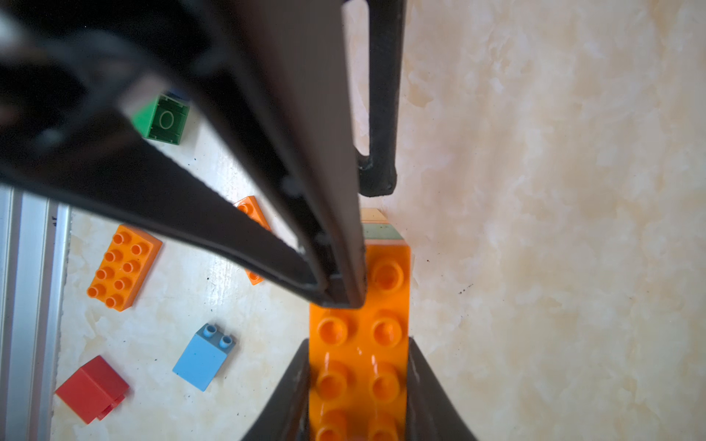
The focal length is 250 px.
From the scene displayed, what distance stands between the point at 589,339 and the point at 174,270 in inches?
15.04

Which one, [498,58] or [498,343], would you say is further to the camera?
[498,343]

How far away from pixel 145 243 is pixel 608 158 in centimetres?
40.0

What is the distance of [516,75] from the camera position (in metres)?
0.20

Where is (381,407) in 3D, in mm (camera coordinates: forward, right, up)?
(73, 8, -53)

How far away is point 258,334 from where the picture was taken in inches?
8.81

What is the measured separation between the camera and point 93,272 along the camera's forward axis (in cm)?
21.7

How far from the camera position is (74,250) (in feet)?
0.70

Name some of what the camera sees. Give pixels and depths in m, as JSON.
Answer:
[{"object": "top orange brick", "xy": [359, 362], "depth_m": 0.073}]

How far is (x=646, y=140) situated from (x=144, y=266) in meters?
0.44

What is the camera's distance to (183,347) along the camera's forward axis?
224 mm

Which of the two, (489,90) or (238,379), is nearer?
(489,90)

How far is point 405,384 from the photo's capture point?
75 mm

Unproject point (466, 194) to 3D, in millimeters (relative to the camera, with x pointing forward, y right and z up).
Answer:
(214, 96, 15)

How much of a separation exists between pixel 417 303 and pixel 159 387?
0.25m

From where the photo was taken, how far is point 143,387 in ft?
0.75

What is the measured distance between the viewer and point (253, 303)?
0.724 ft
